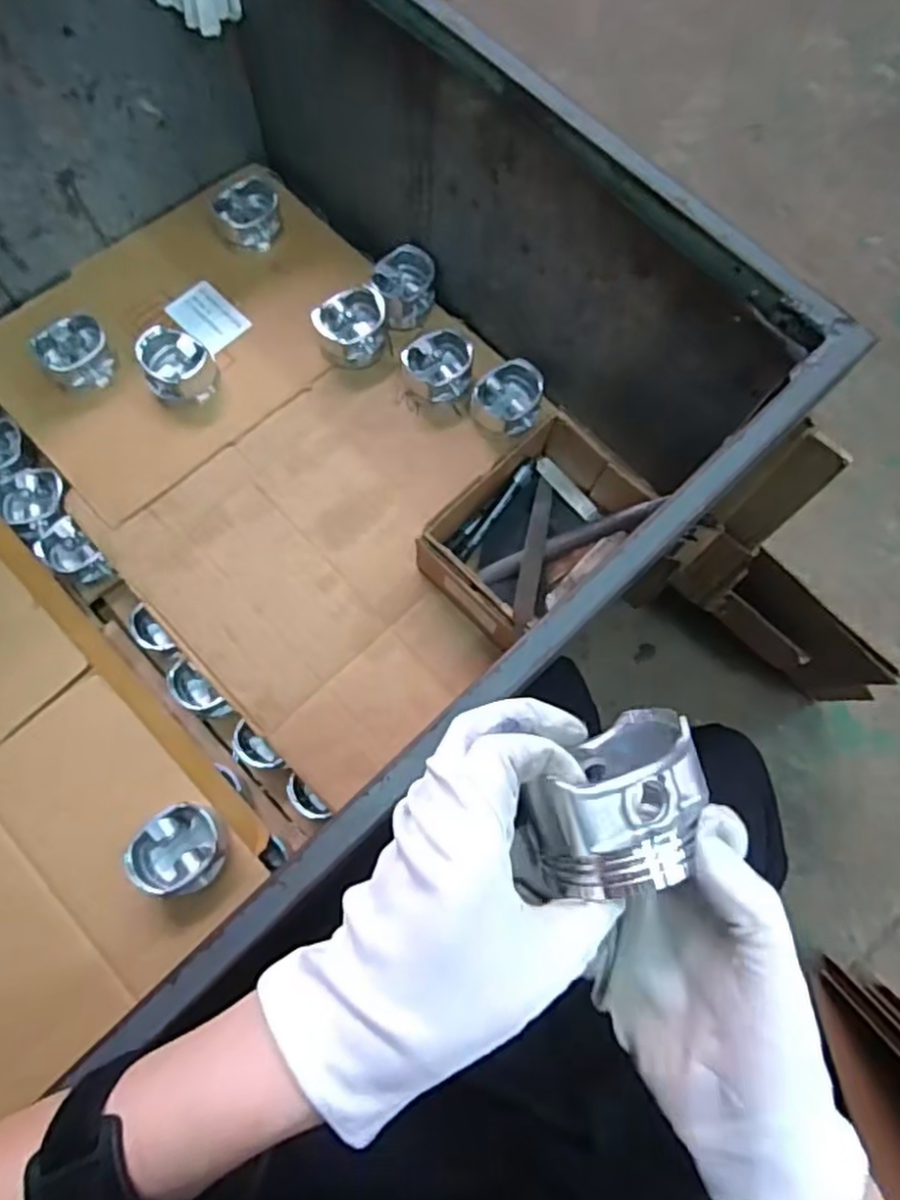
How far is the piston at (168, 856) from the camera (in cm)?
62.2
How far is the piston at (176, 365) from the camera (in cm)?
78.3
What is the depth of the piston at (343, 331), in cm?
81.4
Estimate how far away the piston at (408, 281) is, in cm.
83.2
